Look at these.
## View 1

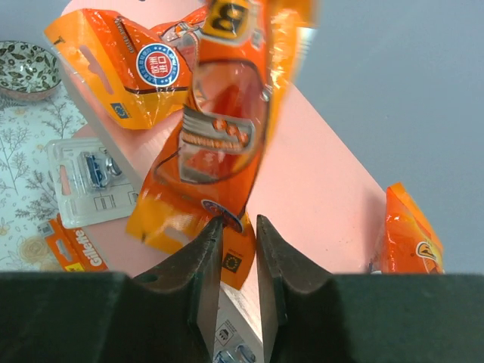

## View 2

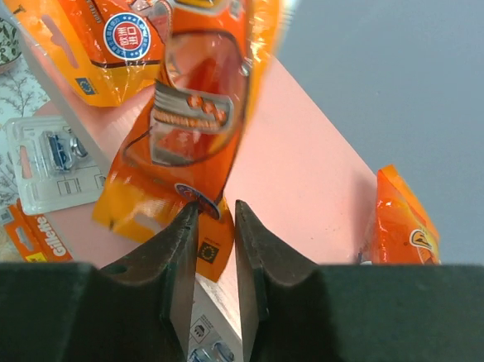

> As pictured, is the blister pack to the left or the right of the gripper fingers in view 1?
Left
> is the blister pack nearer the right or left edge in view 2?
Left
